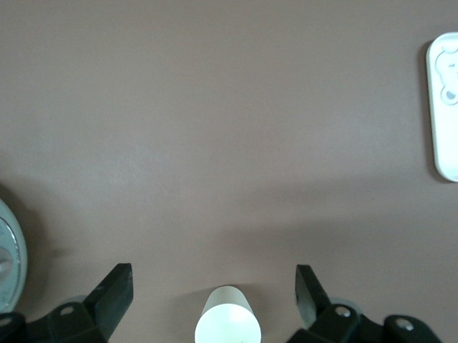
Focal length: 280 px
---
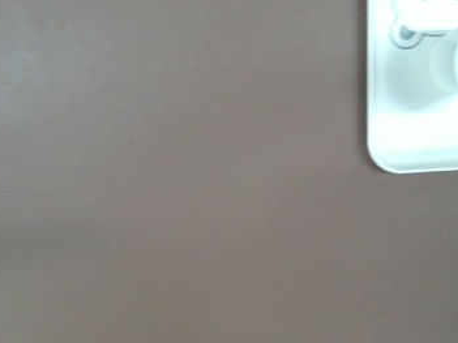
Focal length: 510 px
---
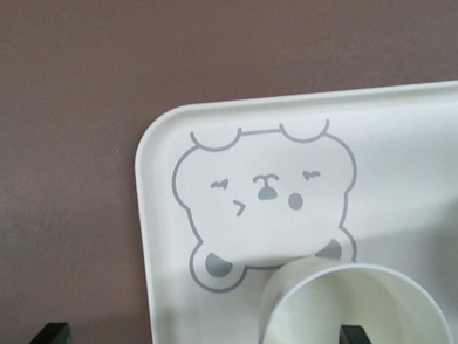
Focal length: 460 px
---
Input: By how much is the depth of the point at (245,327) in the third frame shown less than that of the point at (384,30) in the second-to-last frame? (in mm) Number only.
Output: 221
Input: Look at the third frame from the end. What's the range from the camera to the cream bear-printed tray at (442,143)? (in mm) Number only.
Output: 415
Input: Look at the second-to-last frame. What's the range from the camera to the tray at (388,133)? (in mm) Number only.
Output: 490
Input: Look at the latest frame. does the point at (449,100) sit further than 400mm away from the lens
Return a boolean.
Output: False
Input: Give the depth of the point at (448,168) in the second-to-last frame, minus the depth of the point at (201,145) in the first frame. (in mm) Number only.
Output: 86
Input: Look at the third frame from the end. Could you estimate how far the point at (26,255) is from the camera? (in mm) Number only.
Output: 366
